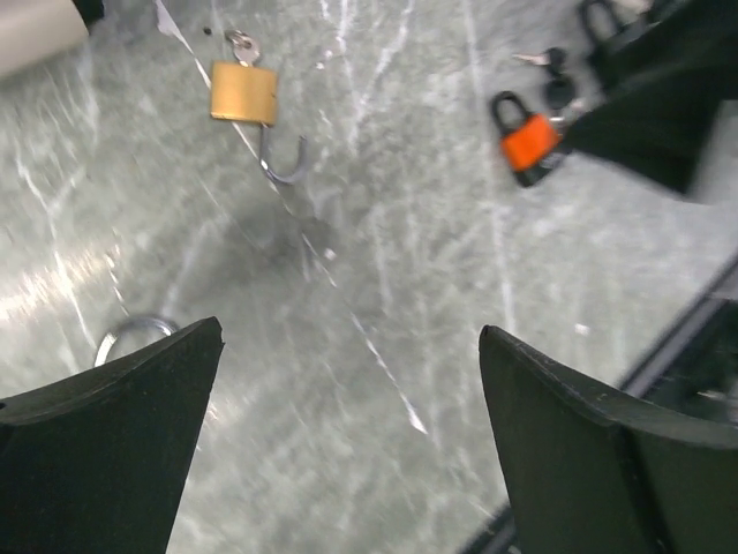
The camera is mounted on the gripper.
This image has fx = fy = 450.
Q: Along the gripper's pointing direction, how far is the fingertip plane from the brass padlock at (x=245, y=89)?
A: 16.7 cm
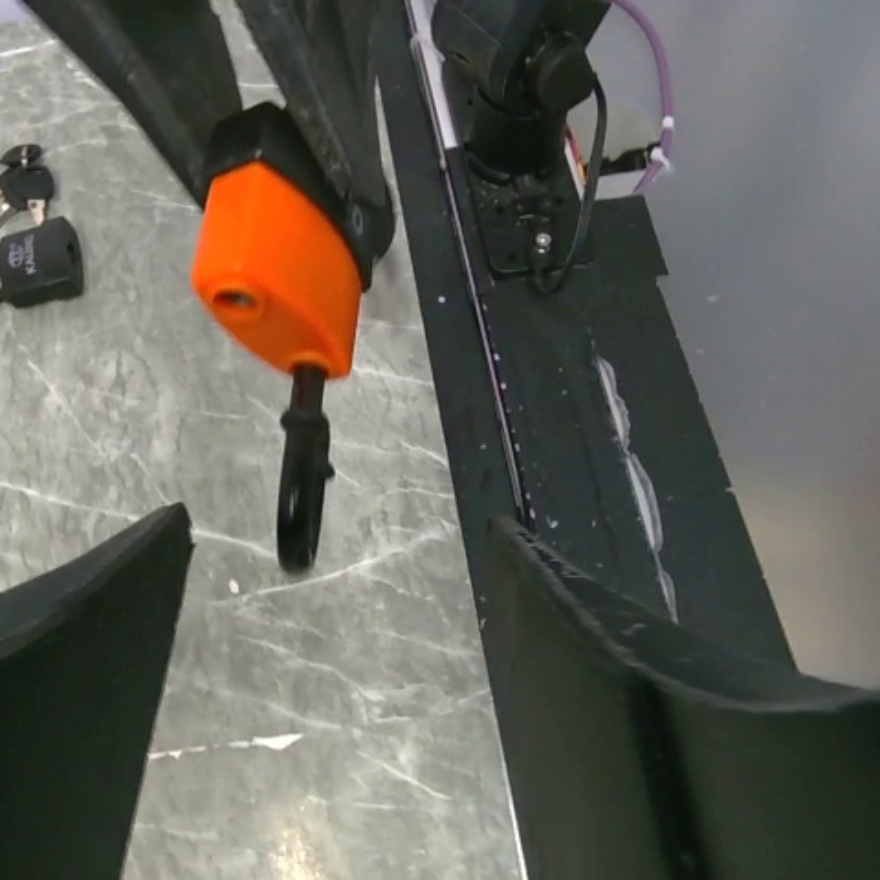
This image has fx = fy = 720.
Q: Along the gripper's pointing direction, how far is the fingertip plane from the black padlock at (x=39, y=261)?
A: 31.4 cm
